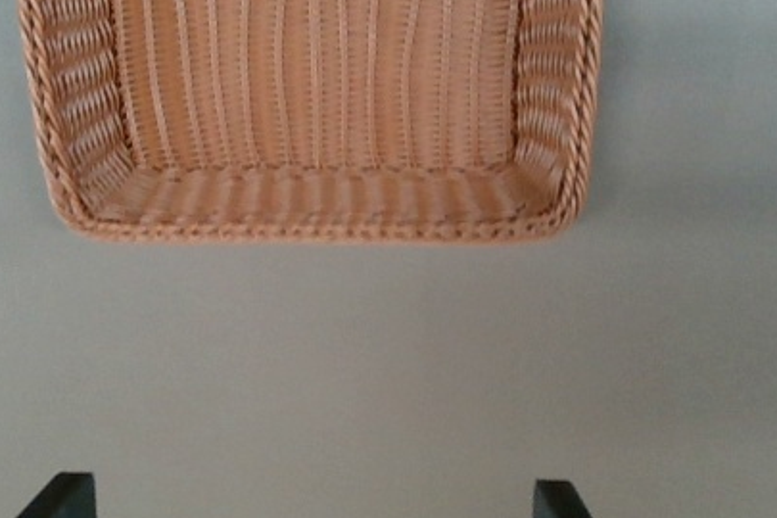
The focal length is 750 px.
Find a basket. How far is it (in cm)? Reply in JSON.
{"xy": [309, 27], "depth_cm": 49.3}
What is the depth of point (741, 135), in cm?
51.0
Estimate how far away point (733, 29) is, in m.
0.489
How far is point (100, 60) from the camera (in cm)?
49.4
